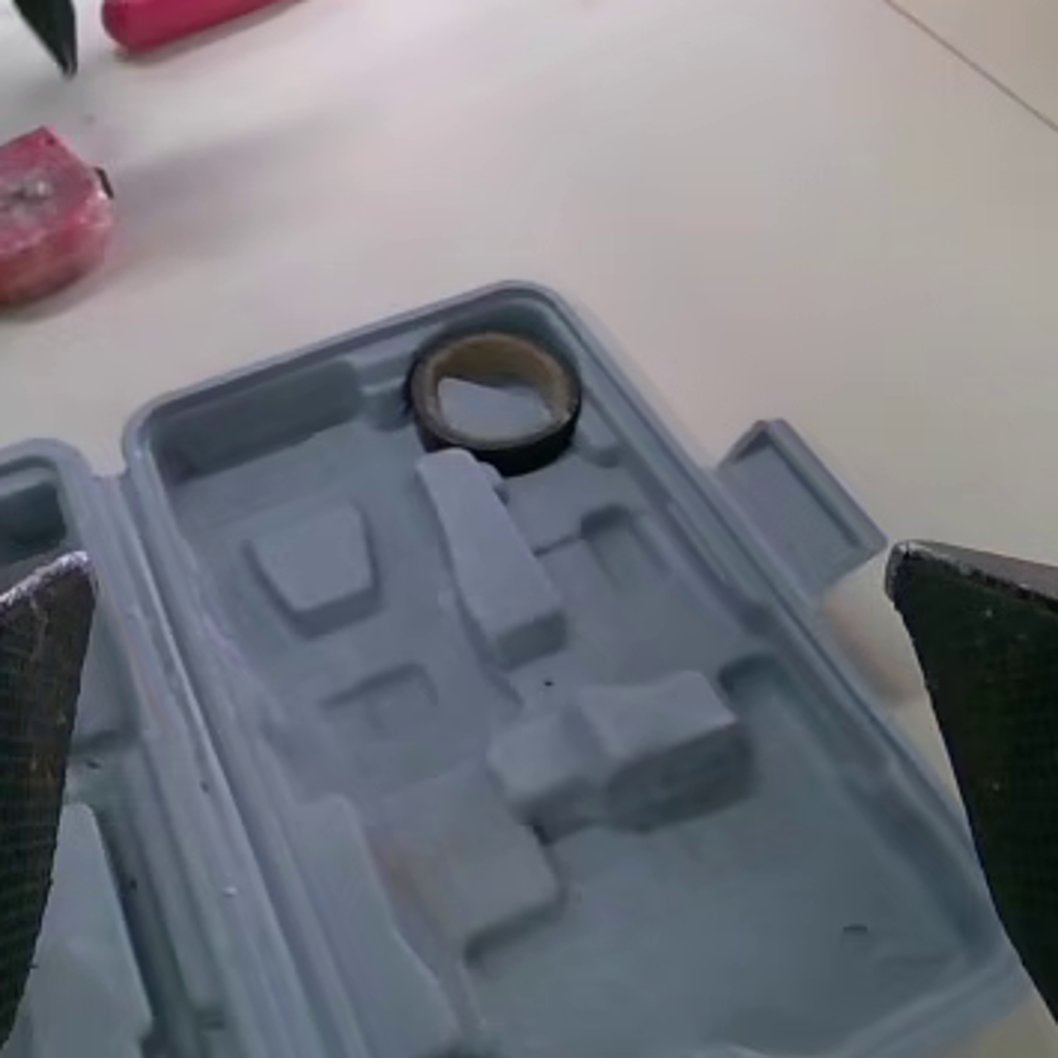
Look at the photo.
Operator: distance from the tape roll near <493, 394> to the small screwdriver near <147, 13>? Measure in mm. No need to be exact. Don't use digits.
Robot: Two hundred twenty-nine millimetres.
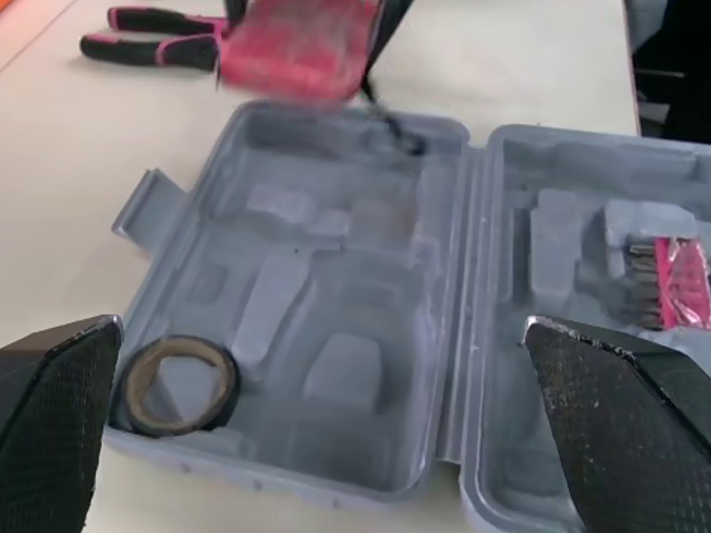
Operator: distance from the tape roll near <141, 372> to the tool case near <370, 279>? Measure in mm. No need to be exact. Don't use digits.
Robot: One hundred one millimetres.
